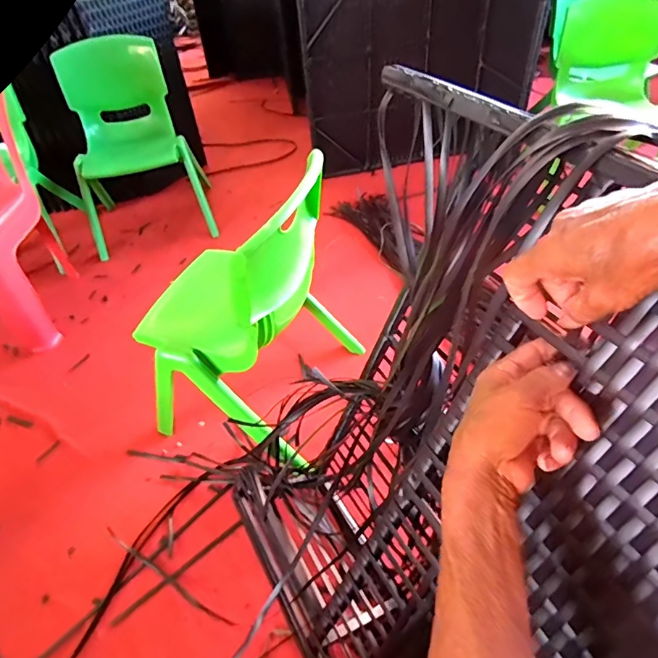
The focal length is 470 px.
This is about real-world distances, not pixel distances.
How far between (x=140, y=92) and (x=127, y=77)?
0.157 feet

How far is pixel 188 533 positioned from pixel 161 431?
23.1 cm

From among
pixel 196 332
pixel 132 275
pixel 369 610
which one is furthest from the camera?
pixel 132 275

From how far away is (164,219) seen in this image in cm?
165.3

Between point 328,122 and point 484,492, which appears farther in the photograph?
point 328,122

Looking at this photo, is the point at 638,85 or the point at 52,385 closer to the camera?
the point at 52,385

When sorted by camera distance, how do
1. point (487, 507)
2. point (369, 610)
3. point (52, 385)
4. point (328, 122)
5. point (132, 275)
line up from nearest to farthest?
point (487, 507) < point (369, 610) < point (52, 385) < point (132, 275) < point (328, 122)

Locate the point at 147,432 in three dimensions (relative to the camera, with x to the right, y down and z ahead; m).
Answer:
(-0.390, 0.222, 1.019)

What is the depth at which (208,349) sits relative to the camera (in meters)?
0.805

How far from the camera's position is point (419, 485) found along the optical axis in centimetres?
46.0

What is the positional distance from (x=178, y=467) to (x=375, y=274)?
27.37 inches

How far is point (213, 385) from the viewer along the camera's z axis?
2.671 ft

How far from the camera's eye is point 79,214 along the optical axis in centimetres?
158.3

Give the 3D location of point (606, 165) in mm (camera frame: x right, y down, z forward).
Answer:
(184, -108, 314)

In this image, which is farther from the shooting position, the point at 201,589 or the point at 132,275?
the point at 132,275

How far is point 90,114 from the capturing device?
1.457 meters

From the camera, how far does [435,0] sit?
1394 millimetres

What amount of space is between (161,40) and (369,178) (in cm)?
81.8

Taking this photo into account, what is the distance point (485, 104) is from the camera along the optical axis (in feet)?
1.285

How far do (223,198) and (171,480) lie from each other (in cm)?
98.1

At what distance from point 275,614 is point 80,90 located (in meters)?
1.479

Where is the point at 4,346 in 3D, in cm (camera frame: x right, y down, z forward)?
(-84.3, 4.4, 123.1)

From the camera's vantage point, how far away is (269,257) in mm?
644
